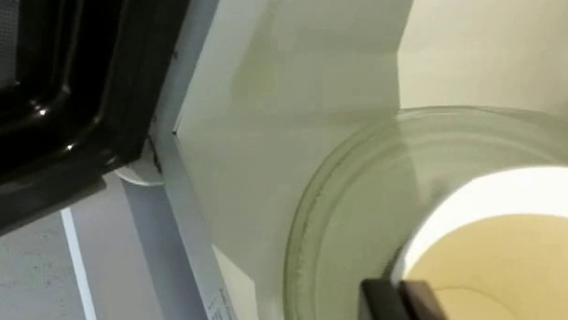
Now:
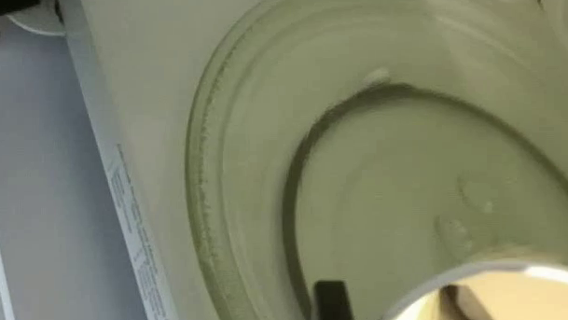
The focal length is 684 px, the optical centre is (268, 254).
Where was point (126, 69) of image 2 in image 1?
[224, 218]
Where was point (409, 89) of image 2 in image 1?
hidden
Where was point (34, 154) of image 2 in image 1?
[139, 293]
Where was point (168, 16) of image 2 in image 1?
[258, 165]
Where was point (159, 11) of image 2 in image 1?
[249, 161]
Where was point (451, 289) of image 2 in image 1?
moved
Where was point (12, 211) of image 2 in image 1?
out of view
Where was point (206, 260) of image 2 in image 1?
out of view
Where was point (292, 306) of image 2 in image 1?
out of view
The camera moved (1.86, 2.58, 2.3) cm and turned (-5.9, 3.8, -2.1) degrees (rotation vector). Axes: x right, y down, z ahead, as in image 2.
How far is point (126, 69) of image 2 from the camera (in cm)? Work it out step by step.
Same point in image 1: (224, 218)
Lens distortion: small
Without the rotation = (224, 218) rotated by (5.9, -3.8, 2.1) degrees = (180, 144)
Parallax in y = 144 - 69 = 75 px
Pixels from centre = 144 - 254 = -110 px
Depth = (focal length × move down - pixels from centre × move ahead) / parallax = (684 × 2.58 - (-110) × 2.3) / 75 = (1764.72 - (-253)) / 75 = 2017.72 / 75 = 26.9 cm
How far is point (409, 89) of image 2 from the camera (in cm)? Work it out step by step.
Same point in image 1: hidden, so can't triangulate
Estimated depth ≈ 32.5 cm
